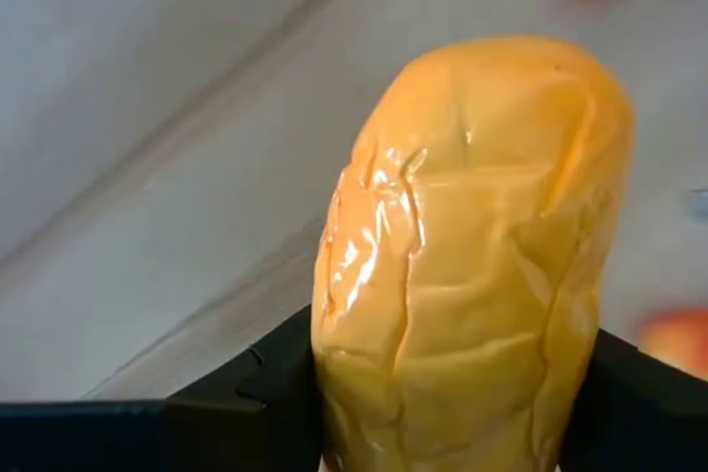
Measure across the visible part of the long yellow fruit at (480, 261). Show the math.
True size ≈ 4.7 cm
Opposite edges: (324, 232), (598, 283)
Apparent size = √((598 - 324)² + (283 - 232)²) = 279 px
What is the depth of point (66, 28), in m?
0.135
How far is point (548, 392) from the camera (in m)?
0.069
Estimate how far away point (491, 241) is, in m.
0.062
